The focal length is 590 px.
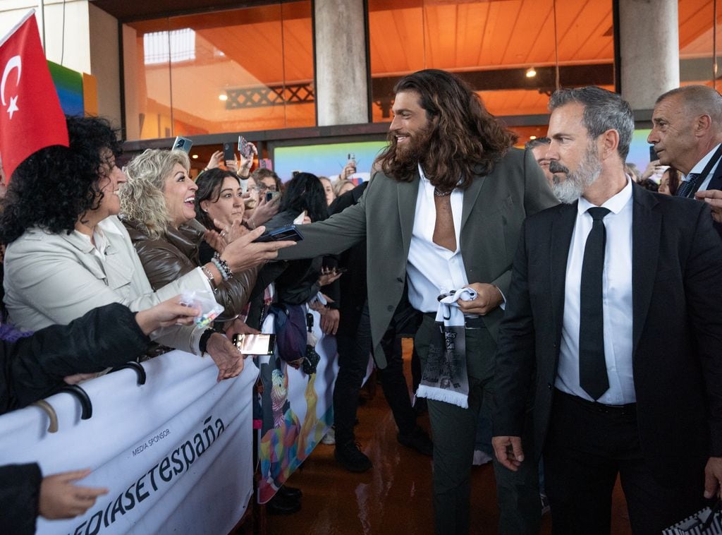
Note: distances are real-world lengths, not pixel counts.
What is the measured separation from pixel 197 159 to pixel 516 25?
7.19 m

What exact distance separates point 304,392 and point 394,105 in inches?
83.0

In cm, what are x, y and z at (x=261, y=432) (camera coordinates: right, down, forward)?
(-55, 90, 324)

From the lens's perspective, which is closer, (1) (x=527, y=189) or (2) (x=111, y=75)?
(1) (x=527, y=189)

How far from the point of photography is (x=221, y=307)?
1.83 meters

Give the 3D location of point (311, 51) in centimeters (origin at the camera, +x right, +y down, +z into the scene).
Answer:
(-95, -411, 1127)

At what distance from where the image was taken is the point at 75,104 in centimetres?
789

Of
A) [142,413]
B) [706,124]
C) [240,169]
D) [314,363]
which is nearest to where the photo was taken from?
[142,413]

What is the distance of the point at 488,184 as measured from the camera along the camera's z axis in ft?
8.34

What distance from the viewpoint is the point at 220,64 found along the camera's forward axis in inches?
456

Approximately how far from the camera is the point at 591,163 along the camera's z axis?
2092 millimetres

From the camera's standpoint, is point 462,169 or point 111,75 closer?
point 462,169

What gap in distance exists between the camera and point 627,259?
6.48 feet

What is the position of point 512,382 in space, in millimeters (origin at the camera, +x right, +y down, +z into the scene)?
(573, 432, 2229)

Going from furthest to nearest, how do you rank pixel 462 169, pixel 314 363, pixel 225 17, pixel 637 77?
pixel 225 17 > pixel 637 77 > pixel 314 363 > pixel 462 169

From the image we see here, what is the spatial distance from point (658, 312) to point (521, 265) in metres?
0.51

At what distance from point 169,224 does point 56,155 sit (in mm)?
1024

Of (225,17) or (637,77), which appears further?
(225,17)

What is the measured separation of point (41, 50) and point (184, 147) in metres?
1.62

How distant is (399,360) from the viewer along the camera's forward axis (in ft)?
15.2

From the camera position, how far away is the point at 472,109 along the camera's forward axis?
8.68ft

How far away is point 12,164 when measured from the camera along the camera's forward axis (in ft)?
6.52

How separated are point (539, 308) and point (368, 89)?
948 centimetres
